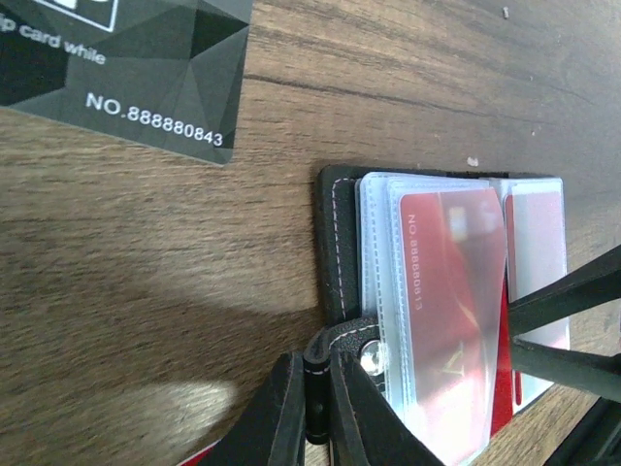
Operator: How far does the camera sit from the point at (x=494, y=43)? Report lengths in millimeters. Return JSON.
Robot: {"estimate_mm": 166}
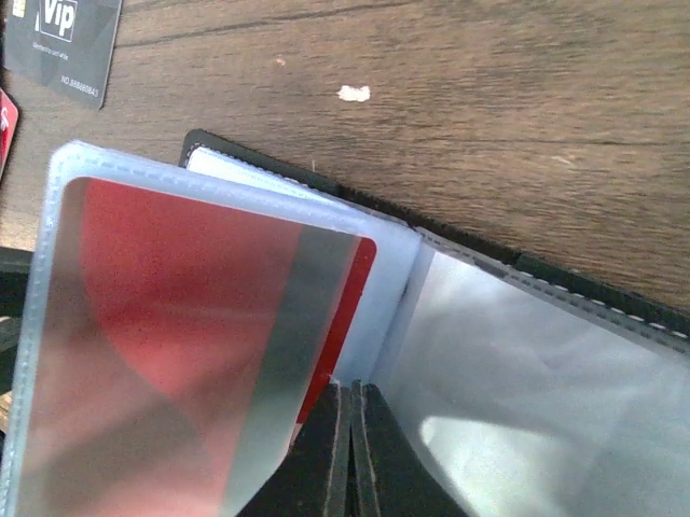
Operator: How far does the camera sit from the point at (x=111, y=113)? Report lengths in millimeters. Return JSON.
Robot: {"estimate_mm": 150}
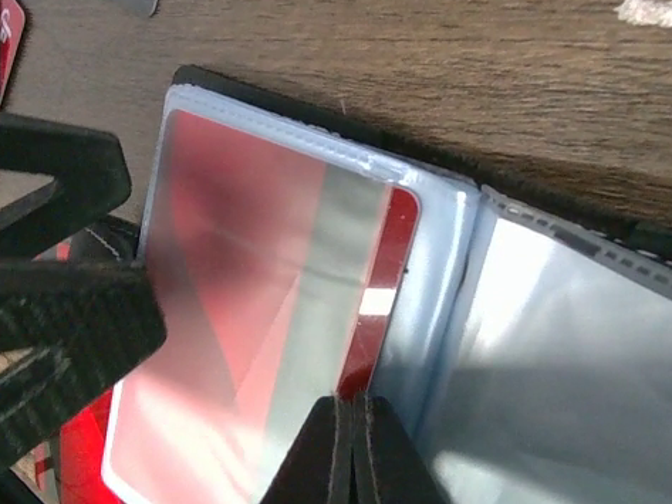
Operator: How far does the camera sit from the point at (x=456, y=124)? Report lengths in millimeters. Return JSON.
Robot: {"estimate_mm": 87}
